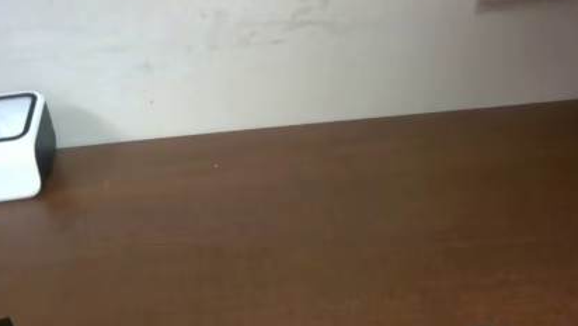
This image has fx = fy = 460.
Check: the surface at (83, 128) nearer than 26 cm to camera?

No

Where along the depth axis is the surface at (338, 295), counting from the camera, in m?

Around 0.345 m

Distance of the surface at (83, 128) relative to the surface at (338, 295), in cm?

Around 43.2 cm

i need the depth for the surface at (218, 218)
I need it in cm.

Around 43.9 cm

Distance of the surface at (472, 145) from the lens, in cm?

Around 56.4 cm

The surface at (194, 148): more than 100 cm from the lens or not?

No

